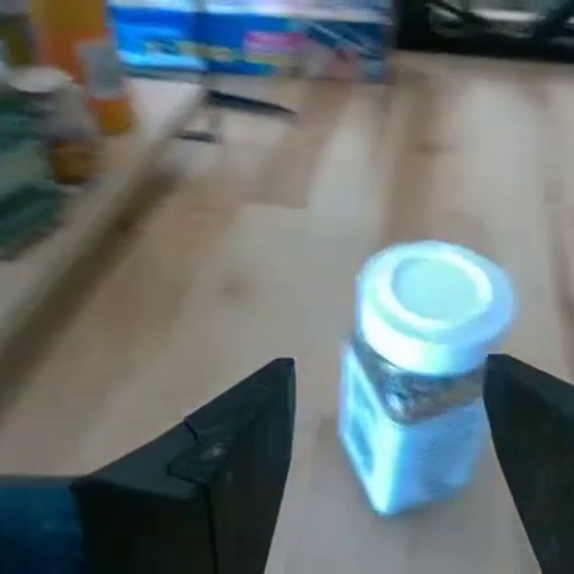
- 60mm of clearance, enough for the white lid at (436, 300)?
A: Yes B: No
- A
